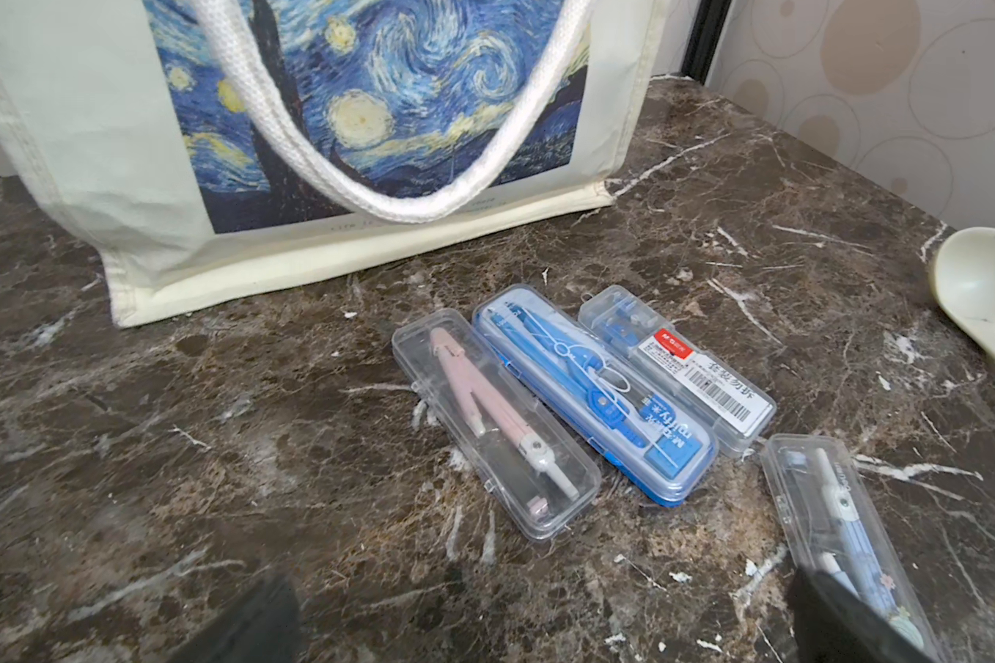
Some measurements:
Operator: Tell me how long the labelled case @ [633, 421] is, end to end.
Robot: 15.7 centimeters end to end.
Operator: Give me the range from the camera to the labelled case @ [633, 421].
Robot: Depth: 26.3 centimeters.
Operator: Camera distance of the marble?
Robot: Its depth is about 22.7 centimeters.
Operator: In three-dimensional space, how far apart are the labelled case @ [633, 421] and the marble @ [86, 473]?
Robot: It's about 26.2 centimeters.
